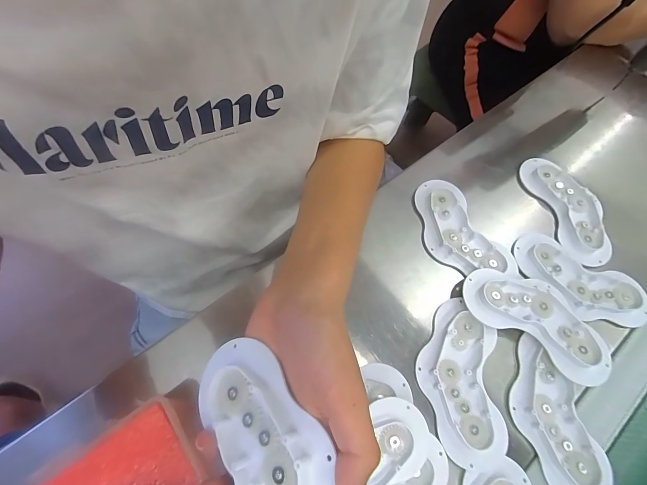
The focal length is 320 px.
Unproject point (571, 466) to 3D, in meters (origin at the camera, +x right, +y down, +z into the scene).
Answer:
(0.217, 0.196, 0.284)

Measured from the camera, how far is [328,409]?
16.2 cm

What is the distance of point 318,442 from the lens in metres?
0.17

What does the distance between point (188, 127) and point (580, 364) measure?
1.319 feet

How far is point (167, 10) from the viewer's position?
0.522ft

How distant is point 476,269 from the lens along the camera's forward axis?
354 mm

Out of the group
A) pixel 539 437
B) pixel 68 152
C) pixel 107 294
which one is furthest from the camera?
pixel 107 294

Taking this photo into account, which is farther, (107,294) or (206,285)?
(107,294)

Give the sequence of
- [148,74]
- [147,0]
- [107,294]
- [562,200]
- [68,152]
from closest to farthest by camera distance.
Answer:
[147,0], [148,74], [68,152], [562,200], [107,294]

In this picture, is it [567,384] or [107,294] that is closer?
[567,384]

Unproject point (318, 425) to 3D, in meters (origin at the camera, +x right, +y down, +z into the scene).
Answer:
(-0.002, 0.098, 0.172)

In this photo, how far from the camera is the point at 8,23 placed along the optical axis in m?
0.14

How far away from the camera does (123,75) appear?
0.18 meters

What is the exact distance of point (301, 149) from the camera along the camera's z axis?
12.25 inches

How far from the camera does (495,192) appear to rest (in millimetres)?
417

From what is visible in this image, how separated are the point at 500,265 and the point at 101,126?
15.13 inches

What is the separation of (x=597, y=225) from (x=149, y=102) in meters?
0.47

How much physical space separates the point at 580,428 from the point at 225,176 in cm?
40.6

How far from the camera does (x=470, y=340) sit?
1.070ft

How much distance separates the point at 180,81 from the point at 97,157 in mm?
80

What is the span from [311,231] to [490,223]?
264 mm

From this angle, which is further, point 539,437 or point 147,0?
point 539,437

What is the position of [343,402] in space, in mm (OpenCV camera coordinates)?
(10, 78, 156)
